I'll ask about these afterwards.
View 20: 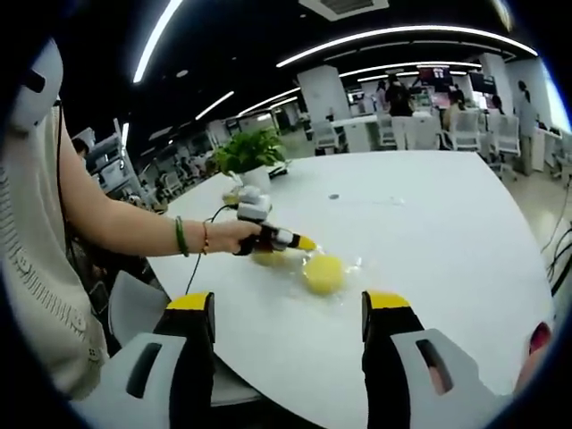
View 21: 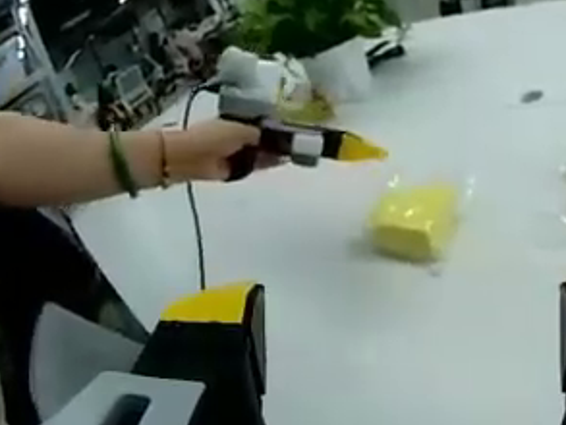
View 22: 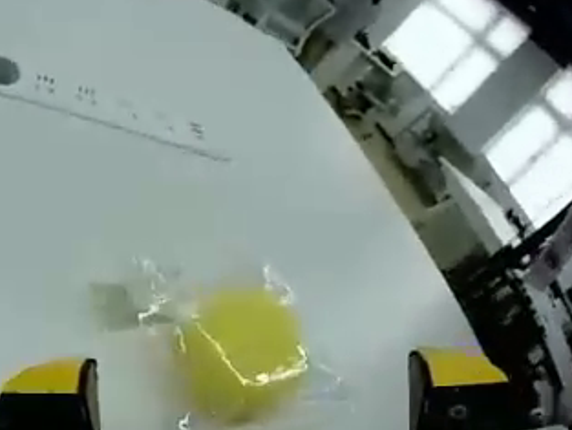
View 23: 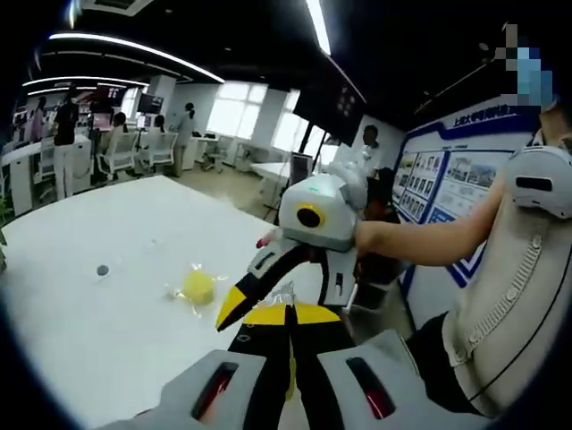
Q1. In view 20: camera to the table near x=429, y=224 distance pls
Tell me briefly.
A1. I'd say 38.1 cm.

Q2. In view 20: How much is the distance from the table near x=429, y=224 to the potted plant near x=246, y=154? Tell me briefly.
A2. The distance is about 77.5 cm.

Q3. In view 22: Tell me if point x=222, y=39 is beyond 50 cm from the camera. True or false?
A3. true

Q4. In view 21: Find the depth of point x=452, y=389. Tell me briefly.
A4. Somewhere near 28.9 cm.

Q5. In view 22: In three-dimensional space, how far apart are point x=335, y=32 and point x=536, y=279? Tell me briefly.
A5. approx 309.8 cm

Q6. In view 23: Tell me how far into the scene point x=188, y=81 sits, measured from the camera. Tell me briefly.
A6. About 462.9 cm from the camera.

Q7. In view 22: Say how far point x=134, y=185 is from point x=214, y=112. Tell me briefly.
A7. About 20.7 cm, straight-line.

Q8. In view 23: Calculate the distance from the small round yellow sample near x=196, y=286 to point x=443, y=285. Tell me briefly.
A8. Around 193.0 cm.

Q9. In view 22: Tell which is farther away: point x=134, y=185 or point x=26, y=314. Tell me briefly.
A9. Probably point x=134, y=185.

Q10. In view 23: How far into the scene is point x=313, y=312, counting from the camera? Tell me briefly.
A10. The depth is 8.8 cm.

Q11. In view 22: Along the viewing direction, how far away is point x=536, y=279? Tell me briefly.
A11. 70.8 cm or so.

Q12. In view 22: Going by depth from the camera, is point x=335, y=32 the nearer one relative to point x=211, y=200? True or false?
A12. false

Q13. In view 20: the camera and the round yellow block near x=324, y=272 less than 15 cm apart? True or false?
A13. false

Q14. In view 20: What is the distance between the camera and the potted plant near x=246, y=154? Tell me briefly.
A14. About 83.7 cm.

